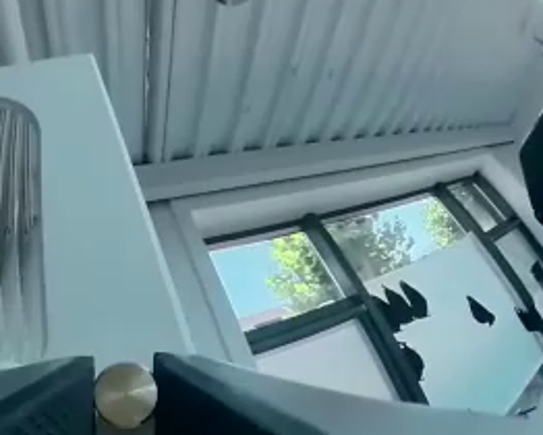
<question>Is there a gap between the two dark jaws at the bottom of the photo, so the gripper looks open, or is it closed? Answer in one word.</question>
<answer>Open</answer>
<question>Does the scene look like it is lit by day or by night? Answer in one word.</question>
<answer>Day</answer>
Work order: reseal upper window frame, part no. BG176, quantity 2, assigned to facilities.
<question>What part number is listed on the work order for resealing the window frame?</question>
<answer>Part no. BG176</answer>
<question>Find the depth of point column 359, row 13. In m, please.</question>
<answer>1.77 m.</answer>
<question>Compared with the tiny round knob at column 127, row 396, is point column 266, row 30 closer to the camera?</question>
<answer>No.</answer>
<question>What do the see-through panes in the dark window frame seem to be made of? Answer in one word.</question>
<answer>Glass</answer>
